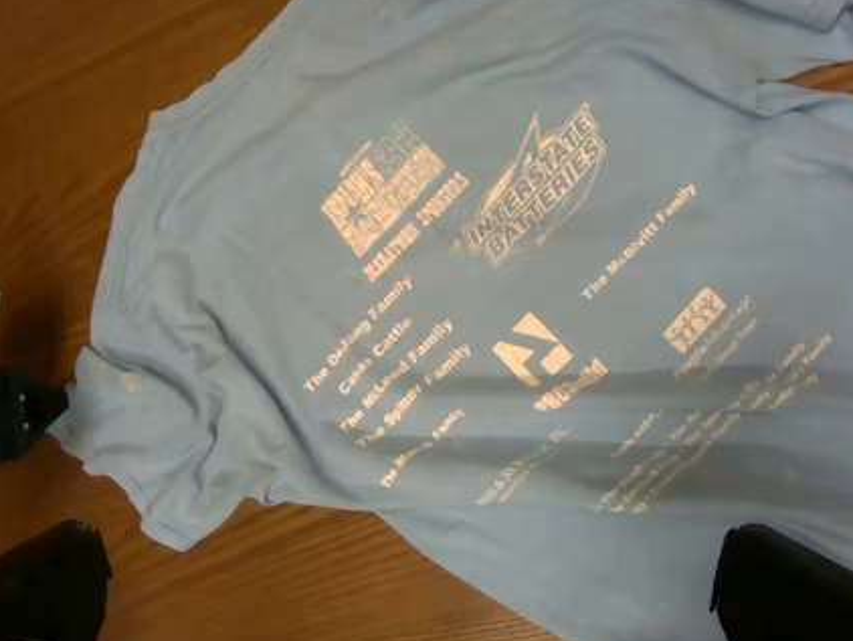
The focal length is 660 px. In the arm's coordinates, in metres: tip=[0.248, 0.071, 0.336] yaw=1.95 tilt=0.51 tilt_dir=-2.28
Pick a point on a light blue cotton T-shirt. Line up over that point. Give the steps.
Light blue cotton T-shirt: pixel (540, 300)
Going straight down, the gripper lands at: (545, 378)
Gap right in the image ≈ -0.003 m
Gap up in the image ≈ 0.052 m
Image right, in the arm's axes = (cos(yaw), sin(yaw)) = (cos(1.95), sin(1.95)) = (-0.370, 0.929)
Image up, in the arm's axes = (-sin(yaw), cos(yaw)) = (-0.929, -0.370)
Move = gap right × image right + gap up × image up = -0.003 × (-0.370, 0.929) + 0.052 × (-0.929, -0.370) = (-0.047, -0.022) m
Goal = tip + move = (0.248, 0.071) + (-0.047, -0.022) = (0.201, 0.049) m
Distance to move = √((-0.047)² + (-0.022)²) = 0.052 m
Lined up before moving (within 0.02 m)? 0.052 ≥ 0.02, so no
